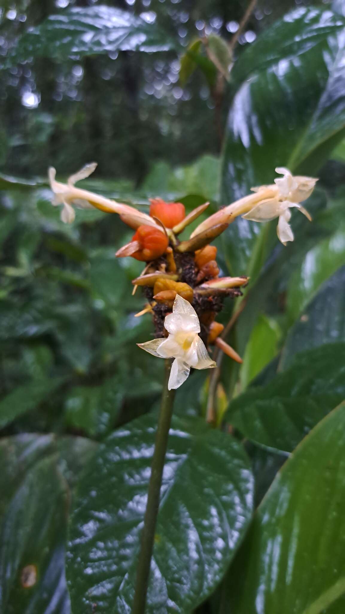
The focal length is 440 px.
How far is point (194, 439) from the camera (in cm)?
19.3
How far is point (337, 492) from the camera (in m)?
0.147
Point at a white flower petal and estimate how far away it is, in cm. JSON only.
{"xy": [264, 211], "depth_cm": 13.1}
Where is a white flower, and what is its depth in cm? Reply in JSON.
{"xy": [92, 200], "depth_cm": 15.4}
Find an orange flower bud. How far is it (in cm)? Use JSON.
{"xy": [173, 287], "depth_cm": 12.0}
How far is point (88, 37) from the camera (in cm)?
21.8
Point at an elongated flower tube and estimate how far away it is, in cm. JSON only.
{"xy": [267, 204], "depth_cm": 13.0}
